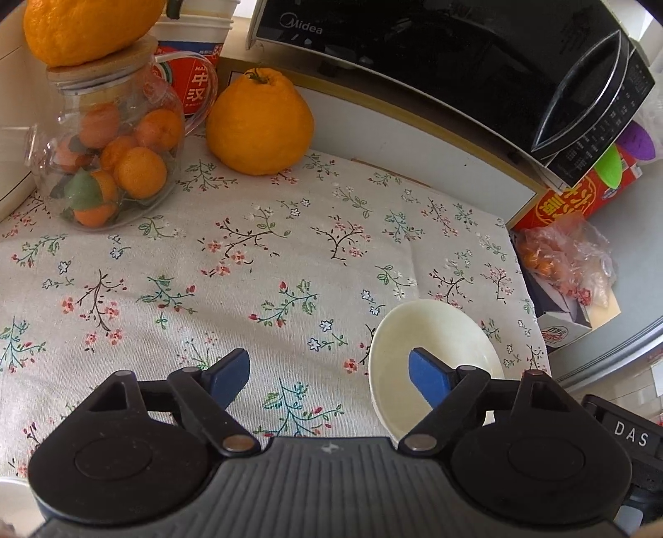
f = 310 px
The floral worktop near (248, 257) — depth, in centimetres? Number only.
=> 22.9
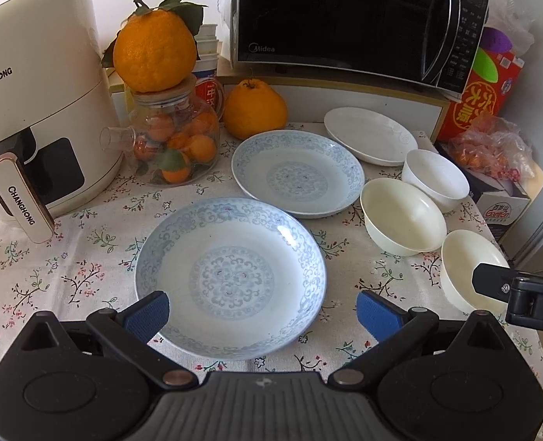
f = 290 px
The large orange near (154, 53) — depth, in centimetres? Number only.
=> 24.2
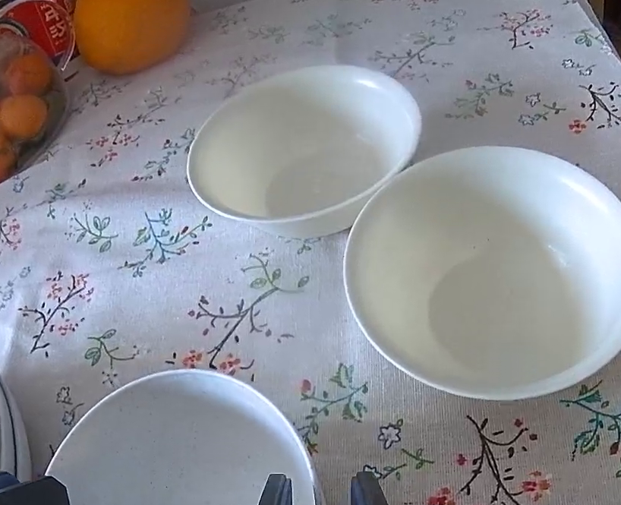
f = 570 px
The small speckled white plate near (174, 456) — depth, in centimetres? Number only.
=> 18.0
